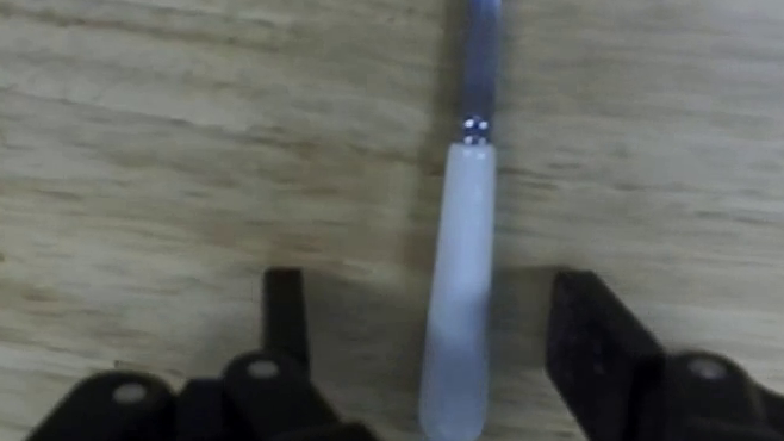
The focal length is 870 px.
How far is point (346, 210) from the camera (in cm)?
16.6
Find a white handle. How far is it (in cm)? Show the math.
Position in the image: (454, 373)
Endpoints: (430, 294), (488, 297)
Size in the image = √((488 − 430)² + (297 − 294)²) = 58 px
Real size ≈ 1.1 cm
Distance = focal length × real size / size in the image = 870 × 1.1 / 58 = 16.5 cm
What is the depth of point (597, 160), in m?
0.162
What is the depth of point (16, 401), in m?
0.180
